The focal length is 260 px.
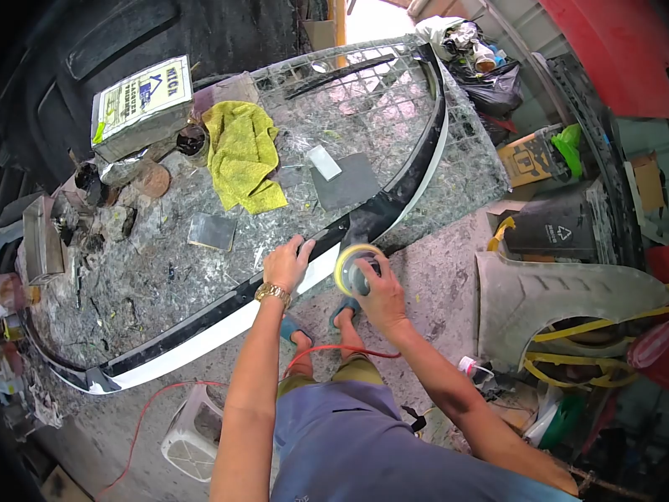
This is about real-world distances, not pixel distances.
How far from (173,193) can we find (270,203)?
262 millimetres

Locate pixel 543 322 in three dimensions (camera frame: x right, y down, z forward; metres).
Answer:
(1.229, 0.424, 1.095)

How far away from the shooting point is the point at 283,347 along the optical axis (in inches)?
51.56

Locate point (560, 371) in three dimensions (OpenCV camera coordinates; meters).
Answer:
(1.797, 0.977, 1.280)

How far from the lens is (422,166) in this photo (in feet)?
1.850

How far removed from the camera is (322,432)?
0.342 meters

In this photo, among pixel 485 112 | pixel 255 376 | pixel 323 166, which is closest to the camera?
pixel 255 376

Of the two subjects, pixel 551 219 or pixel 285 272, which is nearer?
pixel 285 272

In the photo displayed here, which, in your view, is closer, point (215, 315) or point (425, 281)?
point (215, 315)

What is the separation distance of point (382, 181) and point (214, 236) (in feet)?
1.354

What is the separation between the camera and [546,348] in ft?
4.210

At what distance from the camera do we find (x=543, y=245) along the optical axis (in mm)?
1311

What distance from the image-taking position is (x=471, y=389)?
1.111ft

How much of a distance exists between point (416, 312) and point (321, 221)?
1.120 metres

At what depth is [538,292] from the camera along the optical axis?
3.699 feet

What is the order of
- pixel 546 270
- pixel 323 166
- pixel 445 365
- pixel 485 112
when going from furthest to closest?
pixel 485 112
pixel 546 270
pixel 323 166
pixel 445 365

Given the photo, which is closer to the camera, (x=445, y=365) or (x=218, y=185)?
(x=445, y=365)

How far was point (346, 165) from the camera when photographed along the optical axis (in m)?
0.583

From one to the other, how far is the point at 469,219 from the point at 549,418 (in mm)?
1568

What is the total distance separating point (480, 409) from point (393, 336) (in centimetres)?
21.1

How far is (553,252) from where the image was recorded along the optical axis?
1.307 meters

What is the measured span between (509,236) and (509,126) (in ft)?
2.705

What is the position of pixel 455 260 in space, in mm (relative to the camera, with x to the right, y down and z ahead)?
(787, 59, 1549)
